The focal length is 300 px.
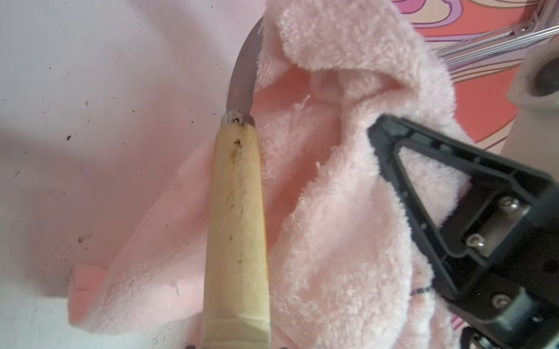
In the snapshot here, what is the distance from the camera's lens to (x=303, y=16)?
11.9 cm

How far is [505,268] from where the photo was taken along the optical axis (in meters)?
0.144

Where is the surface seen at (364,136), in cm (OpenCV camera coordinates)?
(3.5, -1.5, 13.4)

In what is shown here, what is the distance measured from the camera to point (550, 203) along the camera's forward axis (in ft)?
0.490

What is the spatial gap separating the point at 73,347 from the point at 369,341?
14.4cm

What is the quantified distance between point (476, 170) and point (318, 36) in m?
0.093

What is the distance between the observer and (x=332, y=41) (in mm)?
122

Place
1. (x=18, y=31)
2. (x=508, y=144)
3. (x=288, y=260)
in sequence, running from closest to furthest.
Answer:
(x=288, y=260), (x=18, y=31), (x=508, y=144)

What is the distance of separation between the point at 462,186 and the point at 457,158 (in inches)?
0.65

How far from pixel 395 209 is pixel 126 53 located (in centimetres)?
19.7

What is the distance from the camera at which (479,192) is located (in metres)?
0.156

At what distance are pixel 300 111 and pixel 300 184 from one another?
0.030 metres

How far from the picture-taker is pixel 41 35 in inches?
5.77

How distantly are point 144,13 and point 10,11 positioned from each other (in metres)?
0.106

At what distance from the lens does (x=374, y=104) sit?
5.34 inches

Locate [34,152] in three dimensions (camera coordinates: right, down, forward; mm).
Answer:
(-124, -11, 132)

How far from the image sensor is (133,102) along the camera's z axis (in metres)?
0.202

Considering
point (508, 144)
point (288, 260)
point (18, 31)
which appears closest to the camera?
point (288, 260)

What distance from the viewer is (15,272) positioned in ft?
0.379

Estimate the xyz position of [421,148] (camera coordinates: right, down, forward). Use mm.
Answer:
(62, -10, 145)

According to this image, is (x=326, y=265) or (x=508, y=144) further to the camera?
(x=508, y=144)

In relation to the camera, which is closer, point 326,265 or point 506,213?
point 326,265

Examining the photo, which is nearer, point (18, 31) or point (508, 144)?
point (18, 31)
